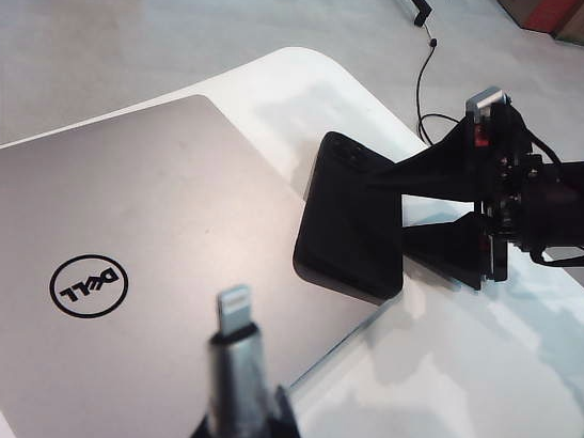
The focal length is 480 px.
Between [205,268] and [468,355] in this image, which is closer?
[205,268]

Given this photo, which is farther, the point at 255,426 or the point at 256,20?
the point at 256,20

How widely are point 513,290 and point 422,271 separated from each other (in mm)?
85

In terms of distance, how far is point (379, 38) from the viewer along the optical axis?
205.0 centimetres

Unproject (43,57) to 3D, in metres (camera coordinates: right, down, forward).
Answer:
(-0.693, -0.452, 1.363)

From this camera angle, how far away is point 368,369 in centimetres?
32.4

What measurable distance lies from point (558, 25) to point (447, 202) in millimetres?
2725

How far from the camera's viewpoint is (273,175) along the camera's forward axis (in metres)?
0.376

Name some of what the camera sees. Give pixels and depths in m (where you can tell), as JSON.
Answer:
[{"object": "charging cable", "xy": [236, 364]}, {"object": "bench", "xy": [461, 380], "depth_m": 0.341}]

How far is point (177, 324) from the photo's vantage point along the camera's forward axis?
11.02 inches

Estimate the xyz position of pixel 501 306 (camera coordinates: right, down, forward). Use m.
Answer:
(0.170, 0.071, 0.395)

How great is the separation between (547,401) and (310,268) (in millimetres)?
199

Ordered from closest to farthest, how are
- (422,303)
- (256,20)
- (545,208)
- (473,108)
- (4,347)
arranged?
(4,347), (545,208), (473,108), (422,303), (256,20)

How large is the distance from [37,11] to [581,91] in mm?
2355

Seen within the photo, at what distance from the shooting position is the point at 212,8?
1.788 meters

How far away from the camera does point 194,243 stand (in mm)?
316

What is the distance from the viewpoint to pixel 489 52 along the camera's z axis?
2291 mm

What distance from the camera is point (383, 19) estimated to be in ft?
7.110
